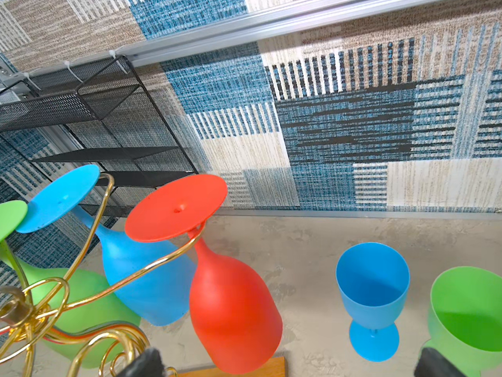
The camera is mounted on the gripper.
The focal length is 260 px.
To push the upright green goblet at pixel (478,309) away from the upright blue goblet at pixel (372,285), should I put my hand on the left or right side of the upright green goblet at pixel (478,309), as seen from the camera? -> Left
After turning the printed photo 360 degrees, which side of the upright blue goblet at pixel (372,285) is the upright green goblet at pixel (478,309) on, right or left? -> Right
